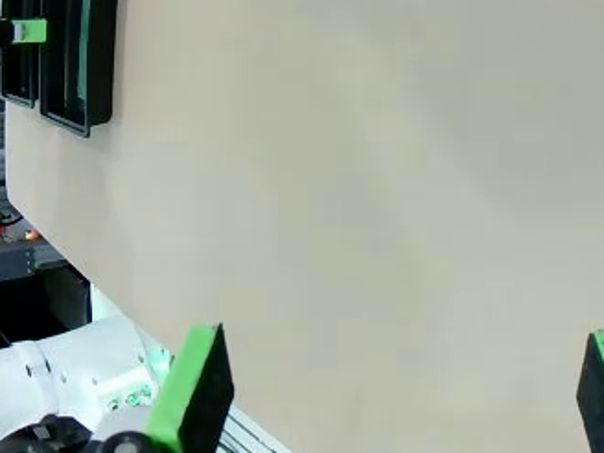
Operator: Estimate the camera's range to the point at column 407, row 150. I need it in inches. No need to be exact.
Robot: 14
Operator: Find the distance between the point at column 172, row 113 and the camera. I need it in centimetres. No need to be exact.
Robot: 53
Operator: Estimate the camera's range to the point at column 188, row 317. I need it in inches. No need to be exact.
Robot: 22
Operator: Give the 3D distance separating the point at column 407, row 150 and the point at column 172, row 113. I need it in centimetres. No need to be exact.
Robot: 24
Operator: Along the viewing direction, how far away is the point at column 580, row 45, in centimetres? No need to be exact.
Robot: 27
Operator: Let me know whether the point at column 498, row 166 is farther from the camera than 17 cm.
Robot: yes
